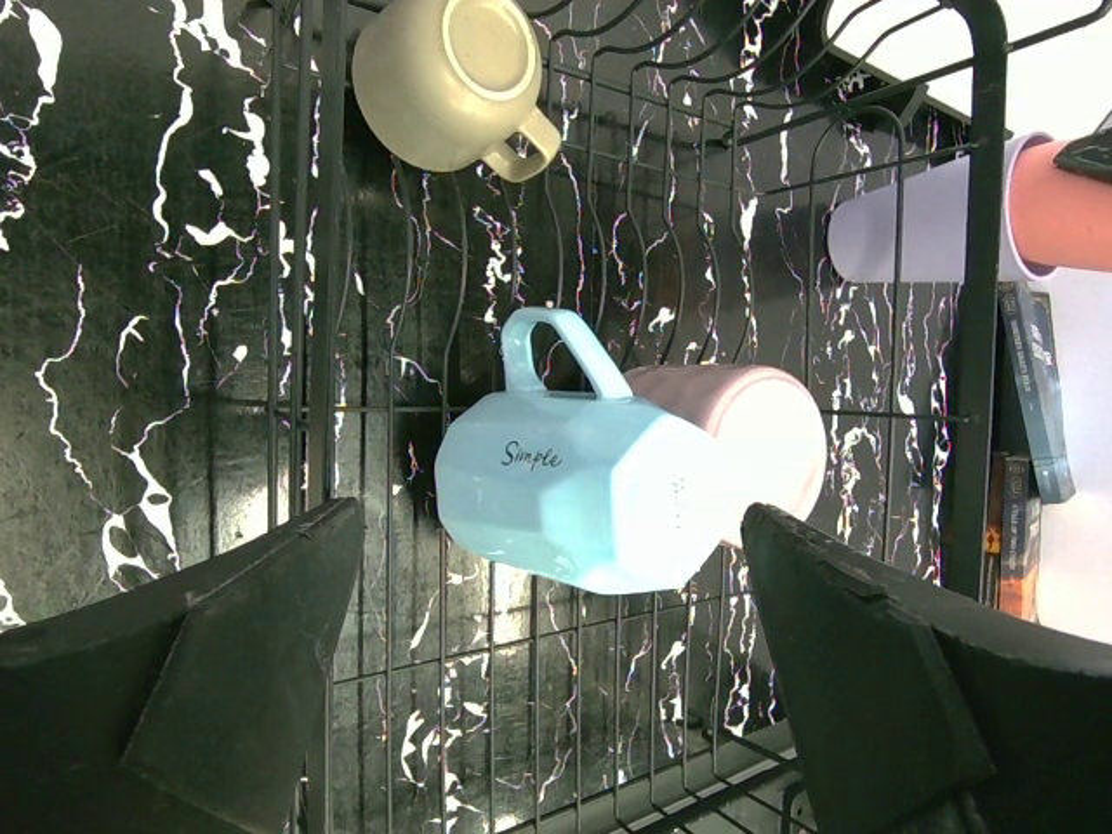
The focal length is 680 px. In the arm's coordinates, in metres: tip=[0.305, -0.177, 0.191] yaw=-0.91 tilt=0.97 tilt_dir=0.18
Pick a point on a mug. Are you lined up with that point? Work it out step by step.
Mug: pixel (445, 70)
Where the gripper would land, going straight down: (320, 449)
Offset right in the picture ≈ 0.022 m
Offset up in the picture ≈ 0.141 m
Picture right, in the arm's axes = (cos(yaw), sin(yaw)) = (cos(-0.91), sin(-0.91)) = (0.614, -0.790)
Picture up, in the arm's axes = (-sin(yaw), cos(yaw)) = (0.790, 0.614)
Move = offset right × picture right + offset up × picture up = 0.022 × (0.614, -0.790) + 0.141 × (0.790, 0.614) = (0.125, 0.069) m
Target = tip + move = (0.305, -0.177) + (0.125, 0.069) = (0.430, -0.108) m
Length of the move = √(0.125² + 0.069²) = 0.143 m
Lined up (within 0.02 m)? 0.143 ≥ 0.02, so no
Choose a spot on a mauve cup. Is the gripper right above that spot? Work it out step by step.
Mauve cup: pixel (758, 409)
Where the gripper would land, going straight down: (320, 449)
Offset right in the picture ≈ 0.158 m
Offset up in the picture ≈ 0.020 m
Picture right, in the arm's axes = (cos(yaw), sin(yaw)) = (cos(-0.91), sin(-0.91)) = (0.614, -0.790)
Picture up, in the arm's axes = (-sin(yaw), cos(yaw)) = (0.790, 0.614)
Move = offset right × picture right + offset up × picture up = 0.158 × (0.614, -0.790) + 0.020 × (0.790, 0.614) = (0.113, -0.113) m
Target = tip + move = (0.305, -0.177) + (0.113, -0.113) = (0.418, -0.290) m
Length of the move = √(0.113² + (-0.113)²) = 0.160 m
Lined up (within 0.02 m)? 0.160 ≥ 0.02, so no
